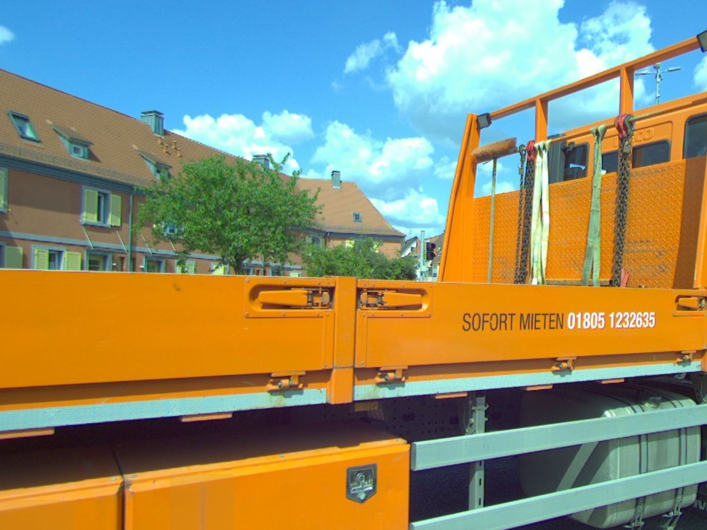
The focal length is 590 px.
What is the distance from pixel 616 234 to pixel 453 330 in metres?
2.12

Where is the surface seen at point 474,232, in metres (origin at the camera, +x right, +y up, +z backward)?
(1.10, 0.28, -5.27)

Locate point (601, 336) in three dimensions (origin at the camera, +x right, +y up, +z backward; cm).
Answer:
(114, -32, -264)

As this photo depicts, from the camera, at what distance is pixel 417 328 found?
220 centimetres

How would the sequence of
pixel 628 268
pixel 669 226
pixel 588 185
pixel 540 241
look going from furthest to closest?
pixel 540 241
pixel 588 185
pixel 628 268
pixel 669 226

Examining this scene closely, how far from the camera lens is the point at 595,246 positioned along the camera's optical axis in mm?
4010

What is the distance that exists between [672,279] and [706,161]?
69 centimetres

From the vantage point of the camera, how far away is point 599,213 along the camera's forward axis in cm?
397

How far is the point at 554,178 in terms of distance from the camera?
4.79 meters

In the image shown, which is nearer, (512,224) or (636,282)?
(636,282)

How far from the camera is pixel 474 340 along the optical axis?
230 cm

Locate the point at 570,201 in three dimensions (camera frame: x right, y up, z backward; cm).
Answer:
(160, 44, -425)

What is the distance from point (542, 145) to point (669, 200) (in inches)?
48.6

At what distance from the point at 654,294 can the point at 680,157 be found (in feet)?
2.64

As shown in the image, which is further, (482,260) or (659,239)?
(482,260)

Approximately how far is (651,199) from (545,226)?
3.03ft

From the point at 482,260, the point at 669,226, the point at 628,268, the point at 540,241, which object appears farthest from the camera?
the point at 482,260

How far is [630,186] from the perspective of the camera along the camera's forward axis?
12.3 ft

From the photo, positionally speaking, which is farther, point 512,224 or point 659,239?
point 512,224

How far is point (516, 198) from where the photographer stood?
15.7 feet

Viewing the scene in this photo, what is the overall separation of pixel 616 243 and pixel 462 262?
1.69 meters

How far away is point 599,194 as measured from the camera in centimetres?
398

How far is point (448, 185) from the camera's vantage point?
15.8 ft
